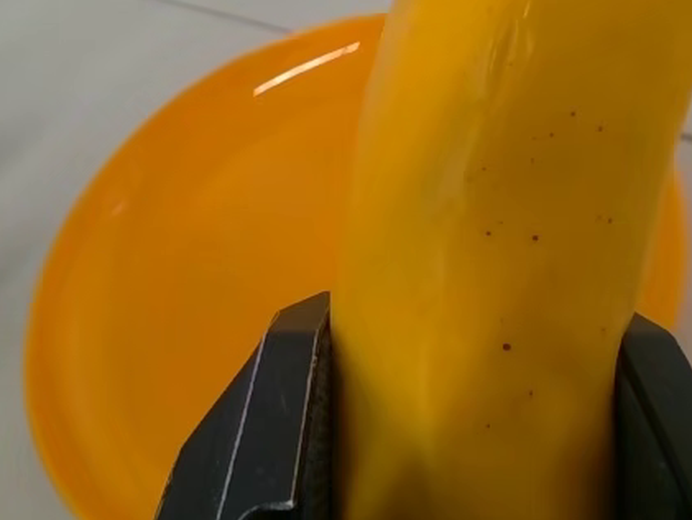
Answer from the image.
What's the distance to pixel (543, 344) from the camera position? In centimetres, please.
Maybe 6.3 centimetres.
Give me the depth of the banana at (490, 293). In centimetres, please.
The camera is 6.3 centimetres from the banana at (490, 293).
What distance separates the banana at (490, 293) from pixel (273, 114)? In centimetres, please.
The distance is about 20.7 centimetres.
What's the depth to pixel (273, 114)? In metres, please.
I'd estimate 0.256 metres.
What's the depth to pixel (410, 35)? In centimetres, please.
Roughly 7.2 centimetres.
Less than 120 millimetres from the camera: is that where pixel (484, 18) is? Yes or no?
yes
